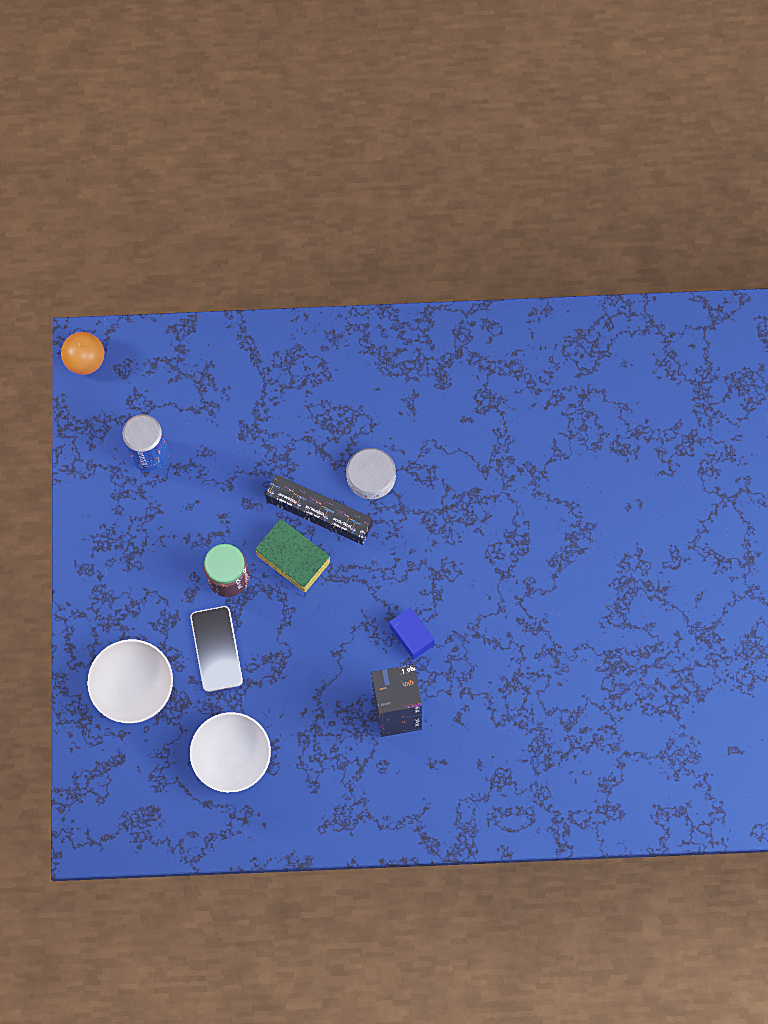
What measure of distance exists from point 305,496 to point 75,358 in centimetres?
47.1

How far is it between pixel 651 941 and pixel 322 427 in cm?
127.7

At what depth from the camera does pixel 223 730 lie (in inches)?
151.98

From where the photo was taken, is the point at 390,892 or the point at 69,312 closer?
the point at 390,892

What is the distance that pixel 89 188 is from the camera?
16.433 feet

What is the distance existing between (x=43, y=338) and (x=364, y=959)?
1475 millimetres

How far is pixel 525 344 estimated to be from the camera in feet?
13.338

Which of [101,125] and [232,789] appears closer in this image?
[232,789]

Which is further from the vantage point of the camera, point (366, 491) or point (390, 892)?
point (390, 892)

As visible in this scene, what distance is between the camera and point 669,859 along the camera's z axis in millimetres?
4572

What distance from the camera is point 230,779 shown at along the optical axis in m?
3.842

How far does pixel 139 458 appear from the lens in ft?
12.902

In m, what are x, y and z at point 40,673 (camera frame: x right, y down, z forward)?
(-0.700, 0.329, 4.699)

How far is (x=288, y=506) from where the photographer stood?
12.957 feet

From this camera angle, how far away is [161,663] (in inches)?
152.74

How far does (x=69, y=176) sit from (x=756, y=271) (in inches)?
59.03

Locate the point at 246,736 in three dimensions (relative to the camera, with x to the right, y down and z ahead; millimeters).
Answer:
(-230, 376, 3861)
